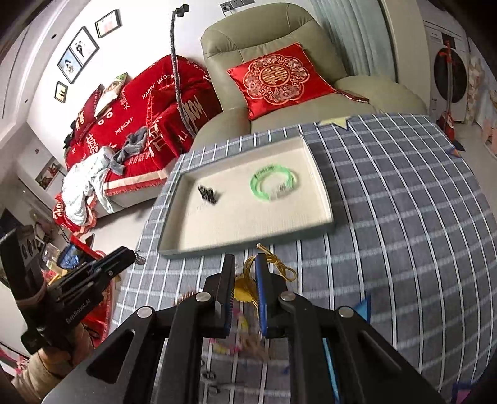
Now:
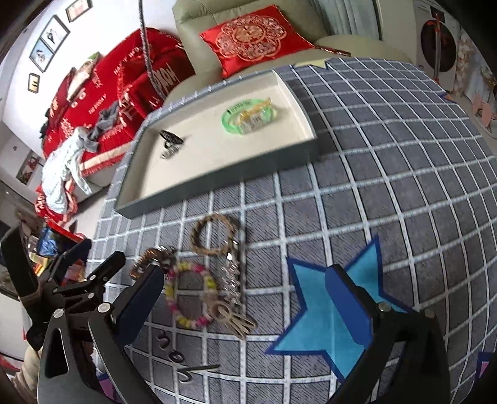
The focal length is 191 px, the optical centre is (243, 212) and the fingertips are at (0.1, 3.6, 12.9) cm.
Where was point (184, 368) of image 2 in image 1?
[214, 384]
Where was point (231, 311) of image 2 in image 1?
[258, 344]
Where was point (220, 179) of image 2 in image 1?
[253, 243]
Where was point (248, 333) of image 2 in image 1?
[270, 358]
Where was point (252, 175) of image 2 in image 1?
[280, 241]
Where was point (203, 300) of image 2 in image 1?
[237, 334]
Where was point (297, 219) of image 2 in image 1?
[312, 279]
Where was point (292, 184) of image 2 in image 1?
[310, 250]
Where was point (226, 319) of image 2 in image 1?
[254, 349]
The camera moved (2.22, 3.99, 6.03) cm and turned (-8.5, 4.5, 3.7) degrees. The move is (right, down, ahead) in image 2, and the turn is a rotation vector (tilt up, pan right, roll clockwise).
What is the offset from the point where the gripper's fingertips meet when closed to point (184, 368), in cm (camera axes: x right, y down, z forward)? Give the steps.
Match in image 1: (214, 384)
Lens distortion: too large to triangulate
Depth by eye ≈ 14.1 cm
Right of the camera ≈ -6.1 cm
Down from the camera ≈ 16.1 cm
From the fingertips = (right, down, depth) − fingertips = (-6.1, 16.1, 14.1) − (0.1, 3.6, 12.9) = (-6.2, 12.5, 1.2) cm
Between the fingers? no
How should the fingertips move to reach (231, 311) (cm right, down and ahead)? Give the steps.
Match in image 1: (258, 344)
Lens distortion: too large to triangulate
Depth by eye ≈ 14.9 cm
Right of the camera ≈ -1.0 cm
Down from the camera ≈ 8.6 cm
From the fingertips = (right, down, depth) − fingertips = (-1.0, 8.6, 14.9) − (0.1, 3.6, 12.9) = (-1.1, 5.0, 2.0) cm
Between the fingers? no
